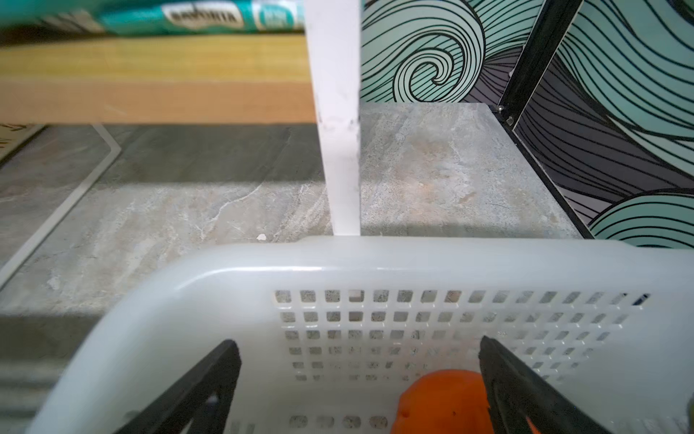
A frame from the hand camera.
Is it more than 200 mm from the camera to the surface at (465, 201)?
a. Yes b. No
a
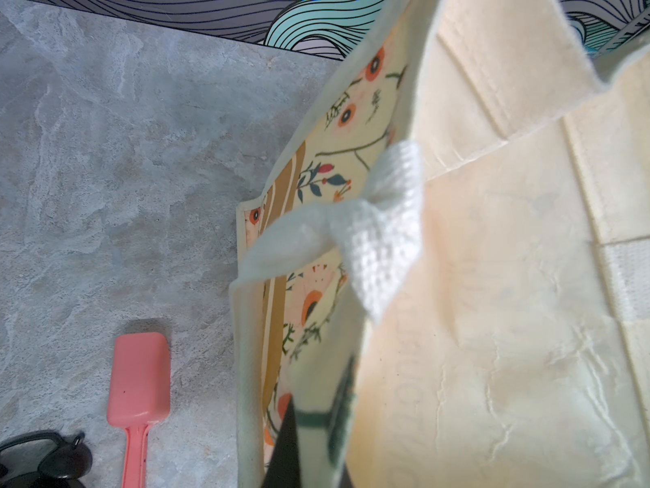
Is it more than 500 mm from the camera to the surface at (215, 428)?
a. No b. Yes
a
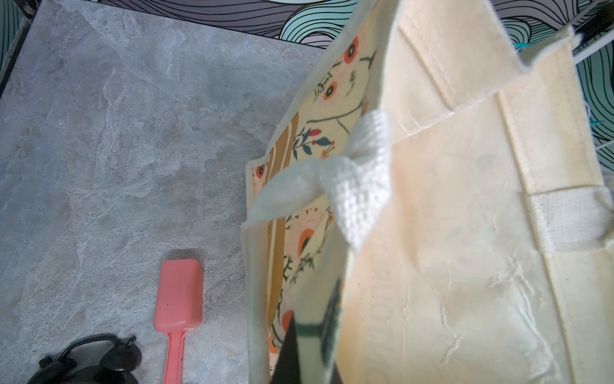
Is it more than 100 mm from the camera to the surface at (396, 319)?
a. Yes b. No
a
